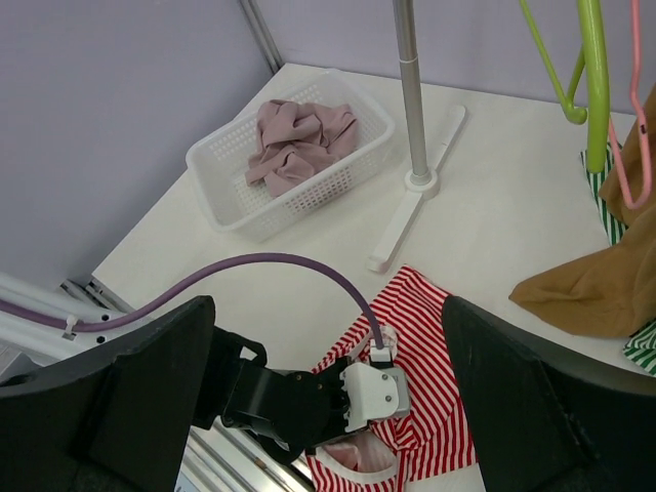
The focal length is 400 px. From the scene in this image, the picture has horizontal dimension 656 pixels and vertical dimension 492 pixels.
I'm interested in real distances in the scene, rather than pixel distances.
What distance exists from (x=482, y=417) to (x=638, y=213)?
0.542 m

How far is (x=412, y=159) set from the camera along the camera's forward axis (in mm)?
634

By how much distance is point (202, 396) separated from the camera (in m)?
0.346

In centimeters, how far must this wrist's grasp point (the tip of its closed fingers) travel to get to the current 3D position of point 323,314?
47.9

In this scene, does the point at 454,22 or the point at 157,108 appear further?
the point at 157,108

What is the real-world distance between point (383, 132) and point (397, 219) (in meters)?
0.153

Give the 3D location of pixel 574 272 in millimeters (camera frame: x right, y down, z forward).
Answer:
(327, 29, 536)

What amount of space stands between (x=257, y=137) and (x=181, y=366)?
2.275ft

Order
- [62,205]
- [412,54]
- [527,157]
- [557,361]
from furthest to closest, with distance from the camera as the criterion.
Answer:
[62,205]
[527,157]
[412,54]
[557,361]

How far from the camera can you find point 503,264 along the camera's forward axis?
0.579 metres

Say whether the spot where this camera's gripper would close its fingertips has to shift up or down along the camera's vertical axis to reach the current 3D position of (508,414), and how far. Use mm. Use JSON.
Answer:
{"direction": "down", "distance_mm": 19}

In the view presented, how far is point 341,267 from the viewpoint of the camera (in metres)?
0.658

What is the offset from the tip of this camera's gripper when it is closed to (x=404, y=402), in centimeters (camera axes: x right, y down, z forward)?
(6.9, 12.3, 22.5)

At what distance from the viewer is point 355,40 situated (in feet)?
2.821

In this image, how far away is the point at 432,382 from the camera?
50.6 centimetres

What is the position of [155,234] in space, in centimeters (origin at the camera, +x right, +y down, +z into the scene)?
(-37.0, -3.4, 83.7)

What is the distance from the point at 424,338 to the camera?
1.756 feet

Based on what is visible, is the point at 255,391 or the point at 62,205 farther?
the point at 62,205

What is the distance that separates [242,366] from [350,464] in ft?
0.728

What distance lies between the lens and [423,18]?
28.58 inches

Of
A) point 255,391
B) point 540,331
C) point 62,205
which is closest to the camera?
point 255,391

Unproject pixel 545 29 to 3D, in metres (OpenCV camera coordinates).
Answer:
(0.336, -0.347, 0.623)

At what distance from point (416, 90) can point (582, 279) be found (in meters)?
0.329

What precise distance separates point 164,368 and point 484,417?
87mm

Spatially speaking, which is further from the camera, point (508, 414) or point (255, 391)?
point (255, 391)

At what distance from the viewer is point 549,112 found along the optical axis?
0.705m

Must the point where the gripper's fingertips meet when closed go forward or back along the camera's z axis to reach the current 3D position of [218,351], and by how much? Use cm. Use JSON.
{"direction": "forward", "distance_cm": 21.3}
